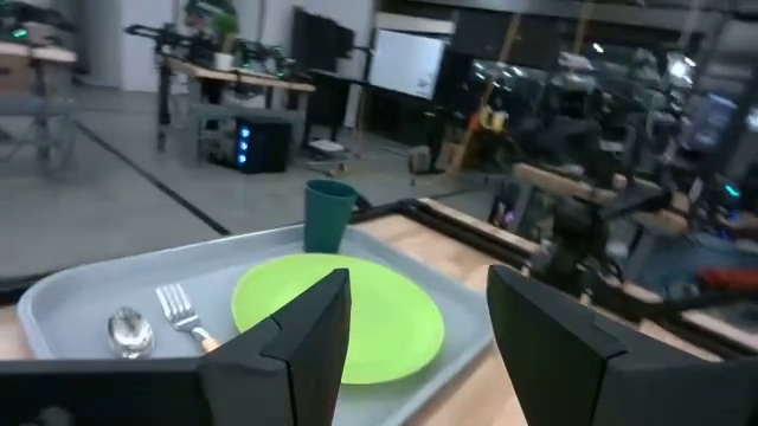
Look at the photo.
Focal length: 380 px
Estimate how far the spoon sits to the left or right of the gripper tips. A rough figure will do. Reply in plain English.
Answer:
0.26 m left, roughly.
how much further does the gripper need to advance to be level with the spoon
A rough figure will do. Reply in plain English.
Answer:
Estimated 0.22 m.
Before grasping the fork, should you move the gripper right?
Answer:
No.
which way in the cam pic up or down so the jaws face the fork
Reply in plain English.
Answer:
Direction: down.
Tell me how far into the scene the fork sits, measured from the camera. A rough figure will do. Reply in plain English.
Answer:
It's about 0.43 m away.
